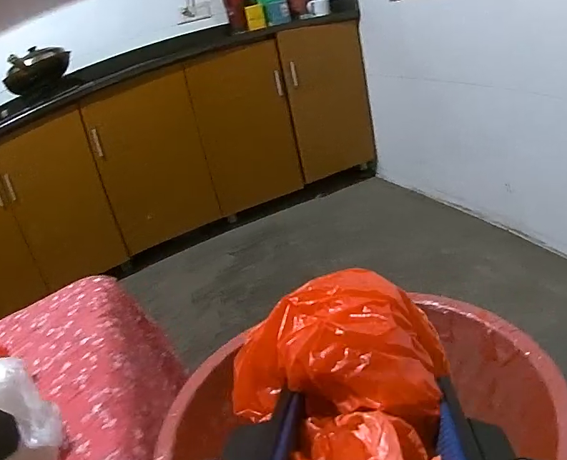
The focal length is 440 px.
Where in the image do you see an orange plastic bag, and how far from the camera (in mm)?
(349, 388), 98 mm

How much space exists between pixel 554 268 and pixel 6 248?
1921mm

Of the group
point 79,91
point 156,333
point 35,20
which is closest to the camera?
point 156,333

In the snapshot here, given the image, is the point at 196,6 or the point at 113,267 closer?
the point at 113,267

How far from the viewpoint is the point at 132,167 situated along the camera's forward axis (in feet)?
5.26

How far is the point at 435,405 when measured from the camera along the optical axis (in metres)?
0.10

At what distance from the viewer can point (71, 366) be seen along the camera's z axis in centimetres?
38.2

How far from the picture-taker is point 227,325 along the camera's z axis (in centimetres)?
126.8

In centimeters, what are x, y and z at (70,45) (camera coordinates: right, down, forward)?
(-105.4, -89.7, 180.6)

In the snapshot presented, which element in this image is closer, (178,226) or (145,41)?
(178,226)

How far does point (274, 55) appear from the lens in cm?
165.5

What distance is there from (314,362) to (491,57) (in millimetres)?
1320

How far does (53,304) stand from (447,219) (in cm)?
135.0

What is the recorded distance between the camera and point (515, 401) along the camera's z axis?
0.884 ft

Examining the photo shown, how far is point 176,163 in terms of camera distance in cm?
166.5

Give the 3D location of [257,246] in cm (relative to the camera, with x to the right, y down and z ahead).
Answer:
(-9.8, 6.2, 166.5)

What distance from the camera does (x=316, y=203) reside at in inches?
74.64

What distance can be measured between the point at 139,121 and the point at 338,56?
2.776ft
